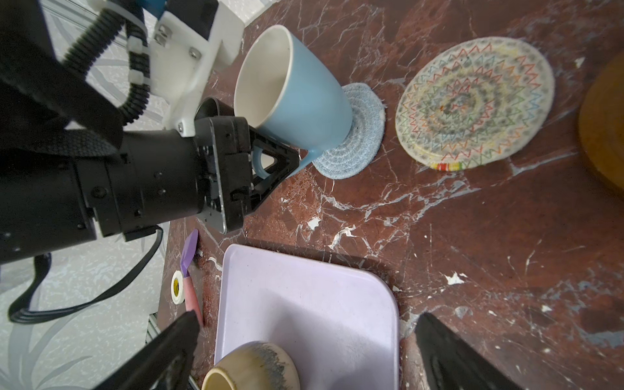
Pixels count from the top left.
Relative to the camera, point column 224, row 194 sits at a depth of 12.8 centimetres.
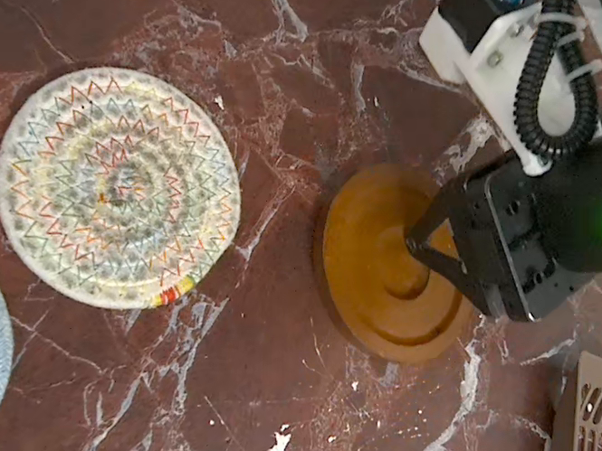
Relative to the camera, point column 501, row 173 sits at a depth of 26.2 centimetres.
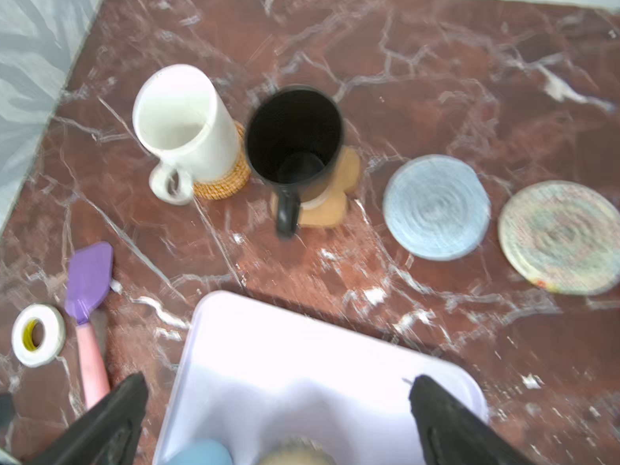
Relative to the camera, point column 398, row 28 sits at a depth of 36.4 centimetres.
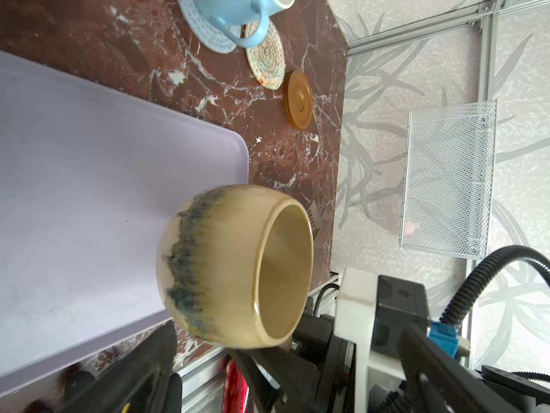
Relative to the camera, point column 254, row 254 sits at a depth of 11.7 centimetres.
